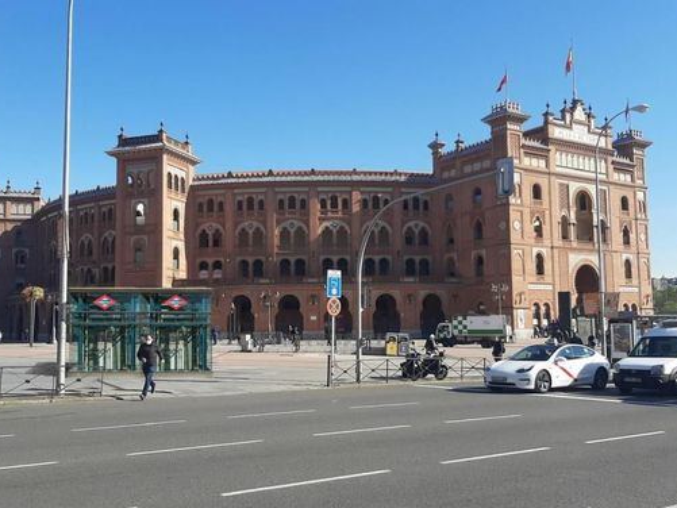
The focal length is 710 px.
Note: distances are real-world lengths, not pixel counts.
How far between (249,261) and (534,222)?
2712cm

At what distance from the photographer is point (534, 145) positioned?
2532 inches

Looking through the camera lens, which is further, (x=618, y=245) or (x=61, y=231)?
(x=618, y=245)

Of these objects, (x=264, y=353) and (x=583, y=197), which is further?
(x=583, y=197)

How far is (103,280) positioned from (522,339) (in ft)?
134

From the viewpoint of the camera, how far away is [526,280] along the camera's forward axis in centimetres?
6312

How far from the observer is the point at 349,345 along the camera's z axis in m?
49.0

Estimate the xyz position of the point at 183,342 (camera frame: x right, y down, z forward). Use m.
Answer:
(-5.61, 3.19, 25.67)

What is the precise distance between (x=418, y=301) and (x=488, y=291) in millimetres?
6420

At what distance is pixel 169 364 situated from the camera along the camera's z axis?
25.7 m

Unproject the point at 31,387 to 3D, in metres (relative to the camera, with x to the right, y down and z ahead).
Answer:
(-9.03, 3.92, 20.89)

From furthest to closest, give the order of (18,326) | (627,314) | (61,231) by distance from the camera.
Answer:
(18,326) > (627,314) > (61,231)

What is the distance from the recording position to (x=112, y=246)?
7006 centimetres

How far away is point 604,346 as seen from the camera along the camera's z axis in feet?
98.3

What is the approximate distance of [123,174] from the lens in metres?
65.2

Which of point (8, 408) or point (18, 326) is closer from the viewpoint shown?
point (8, 408)

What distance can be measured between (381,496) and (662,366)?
13746 millimetres

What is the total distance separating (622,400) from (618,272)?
182 feet

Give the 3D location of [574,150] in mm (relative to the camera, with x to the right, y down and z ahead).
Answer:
(22253, -9733, 67512)

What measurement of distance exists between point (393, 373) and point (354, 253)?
42592 mm

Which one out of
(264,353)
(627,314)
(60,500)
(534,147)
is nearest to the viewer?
(60,500)

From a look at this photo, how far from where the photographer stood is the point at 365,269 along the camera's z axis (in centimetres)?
7098

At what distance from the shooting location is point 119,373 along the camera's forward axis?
25.1 metres
